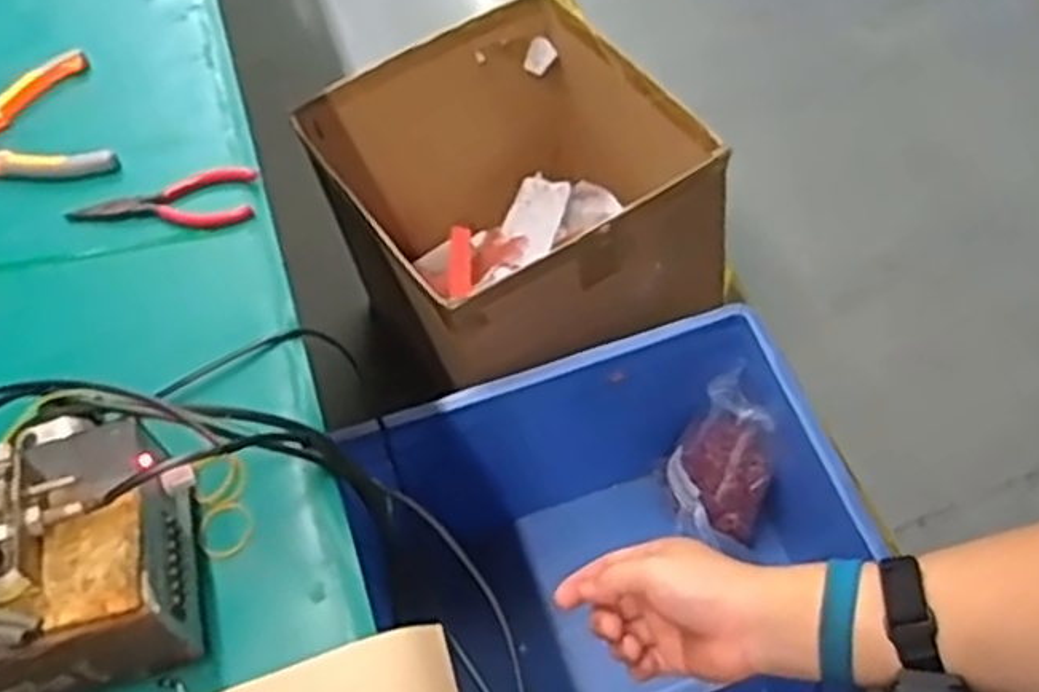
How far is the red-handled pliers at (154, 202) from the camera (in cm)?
68.1
